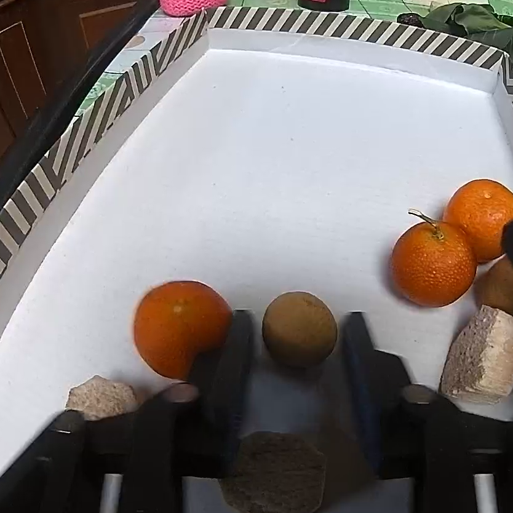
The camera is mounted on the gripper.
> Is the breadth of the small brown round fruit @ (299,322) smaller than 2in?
yes
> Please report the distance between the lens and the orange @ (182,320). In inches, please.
4.0in
